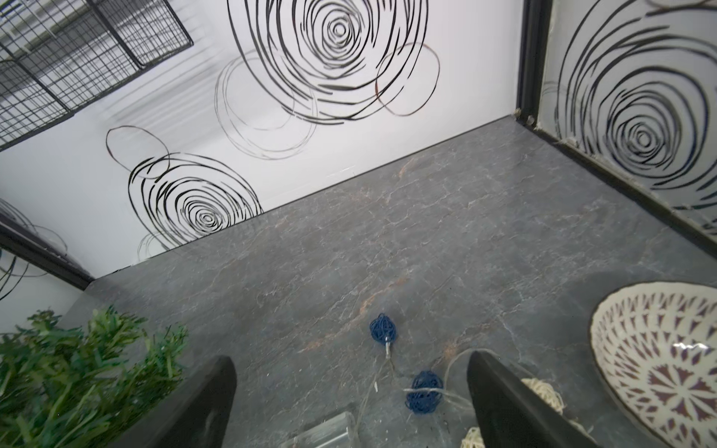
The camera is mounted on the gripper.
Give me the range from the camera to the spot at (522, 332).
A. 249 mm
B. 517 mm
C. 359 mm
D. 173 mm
A.
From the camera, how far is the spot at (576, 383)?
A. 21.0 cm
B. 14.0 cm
A.
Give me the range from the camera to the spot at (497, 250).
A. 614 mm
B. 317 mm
B.
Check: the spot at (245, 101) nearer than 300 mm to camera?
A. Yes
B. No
B.
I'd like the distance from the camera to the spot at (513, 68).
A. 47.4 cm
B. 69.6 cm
A.
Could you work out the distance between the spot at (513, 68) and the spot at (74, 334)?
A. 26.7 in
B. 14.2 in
A.
